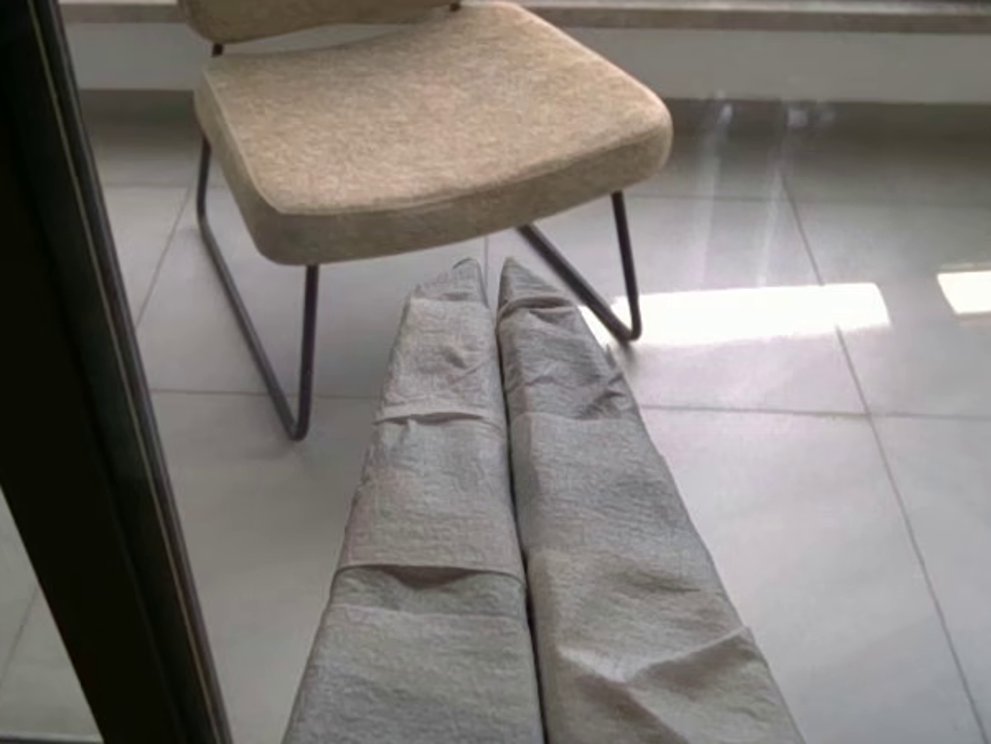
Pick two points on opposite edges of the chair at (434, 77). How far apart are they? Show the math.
Physical size ≈ 60.9 cm
Edge pixels: (195, 109), (600, 55)
Apparent size = √((600 − 195)² + (109 − 55)²) = 409 px
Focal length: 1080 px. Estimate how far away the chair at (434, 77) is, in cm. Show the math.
Distance = focal length × physical size / apparent size = 1080 × 60.9 / 409 = 160.8 cm
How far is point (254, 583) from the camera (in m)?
1.41
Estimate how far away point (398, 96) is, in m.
1.55
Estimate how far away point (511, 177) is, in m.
1.39
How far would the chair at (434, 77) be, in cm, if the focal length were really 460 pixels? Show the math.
Distance = focal length × physical size / apparent size = 460 × 60.9 / 409 = 68.5 cm
